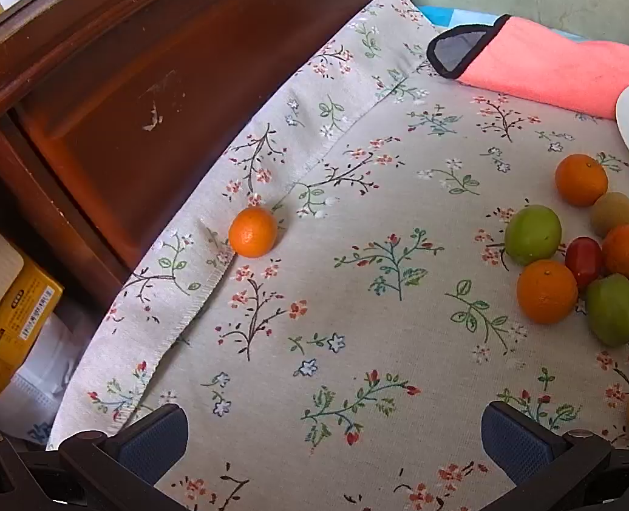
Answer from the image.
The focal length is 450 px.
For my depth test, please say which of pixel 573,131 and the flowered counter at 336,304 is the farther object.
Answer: That would be pixel 573,131.
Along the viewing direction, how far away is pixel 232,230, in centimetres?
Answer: Its depth is about 26.0 centimetres.
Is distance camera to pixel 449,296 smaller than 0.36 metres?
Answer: Yes.
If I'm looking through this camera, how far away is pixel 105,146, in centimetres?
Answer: I'd say 23.0 centimetres.
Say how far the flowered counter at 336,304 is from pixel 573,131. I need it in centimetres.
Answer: The distance is about 22.0 centimetres.
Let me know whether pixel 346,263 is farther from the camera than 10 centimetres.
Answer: Yes.
